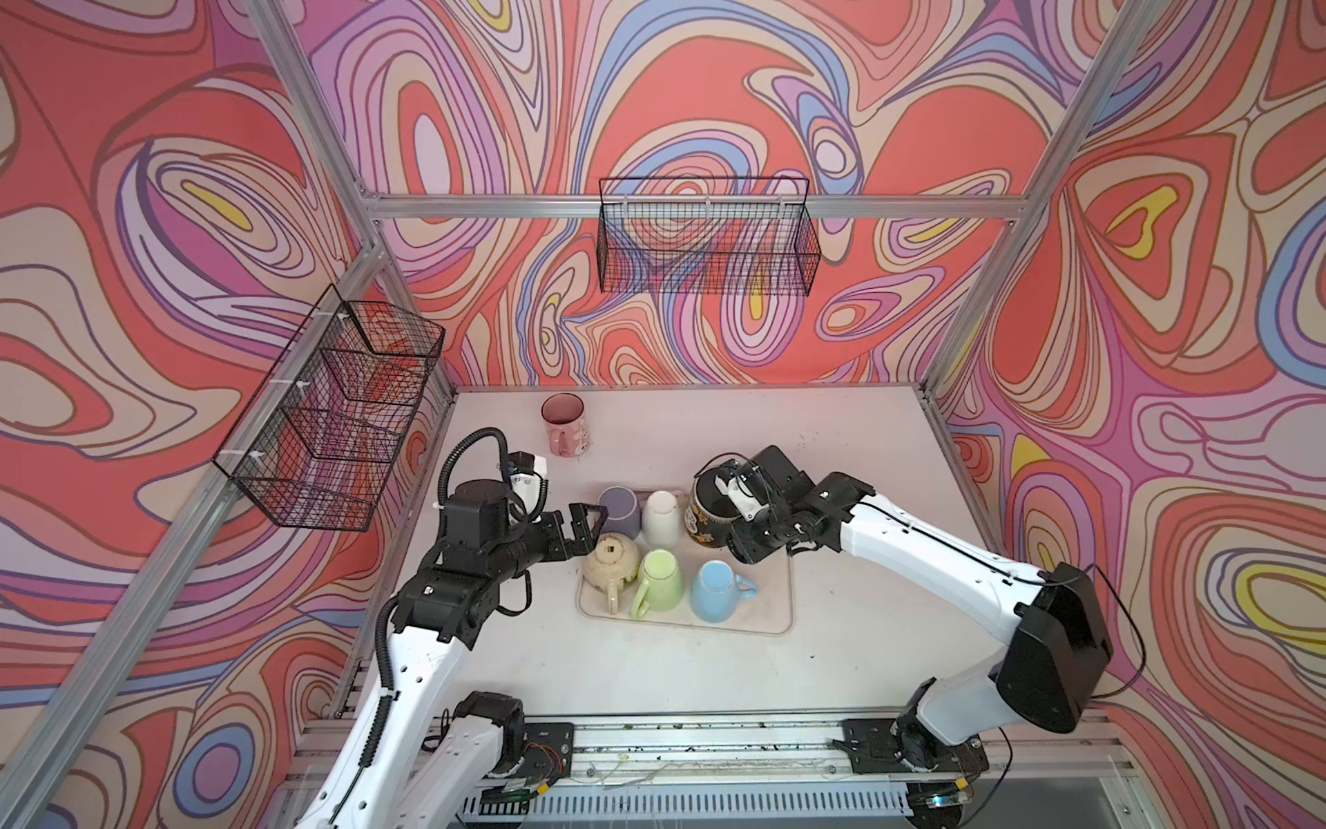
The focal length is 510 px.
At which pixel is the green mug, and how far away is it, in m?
(660, 586), 0.825 m
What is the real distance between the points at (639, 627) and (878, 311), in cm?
83.2
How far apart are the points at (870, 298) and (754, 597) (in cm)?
67.6
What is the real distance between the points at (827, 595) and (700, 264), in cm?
68.3
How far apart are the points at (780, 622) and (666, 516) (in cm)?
26.8
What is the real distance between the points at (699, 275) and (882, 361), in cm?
51.5
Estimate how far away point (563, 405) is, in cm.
104.4
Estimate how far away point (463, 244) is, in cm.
98.7
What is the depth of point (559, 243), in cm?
99.0
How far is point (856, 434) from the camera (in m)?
1.147
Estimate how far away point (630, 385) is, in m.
1.272
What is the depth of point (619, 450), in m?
1.114
